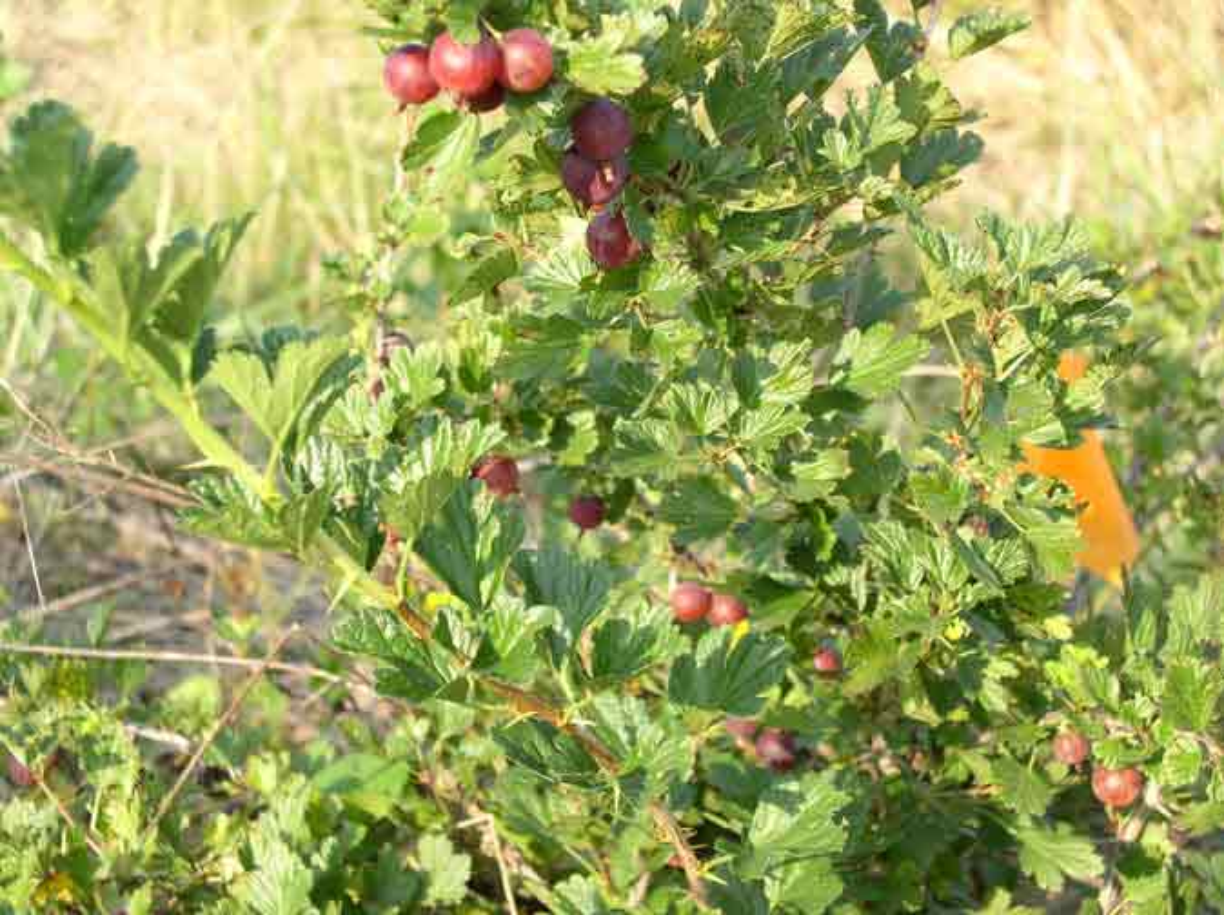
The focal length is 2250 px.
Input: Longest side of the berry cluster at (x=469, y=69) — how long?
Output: 5 cm.
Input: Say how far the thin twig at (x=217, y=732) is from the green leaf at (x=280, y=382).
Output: 21 cm.
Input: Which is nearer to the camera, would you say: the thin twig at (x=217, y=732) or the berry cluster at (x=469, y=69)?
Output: The berry cluster.
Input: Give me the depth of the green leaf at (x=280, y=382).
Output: 60 cm.
